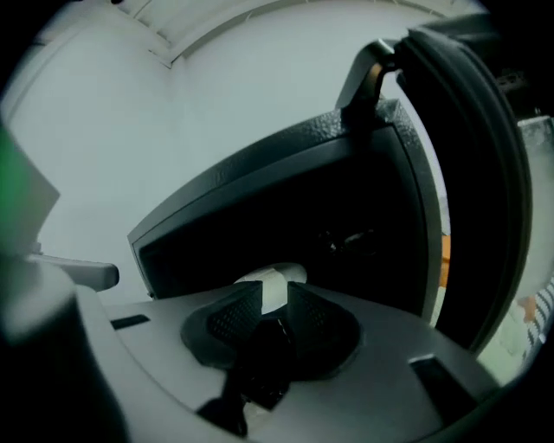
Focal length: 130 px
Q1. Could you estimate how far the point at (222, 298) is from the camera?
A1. 6.1 cm

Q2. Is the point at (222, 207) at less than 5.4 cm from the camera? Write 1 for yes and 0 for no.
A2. 0

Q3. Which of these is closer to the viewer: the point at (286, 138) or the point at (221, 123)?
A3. the point at (286, 138)

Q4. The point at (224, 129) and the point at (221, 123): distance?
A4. 5.0 cm

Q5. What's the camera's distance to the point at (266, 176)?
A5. 8.3 cm

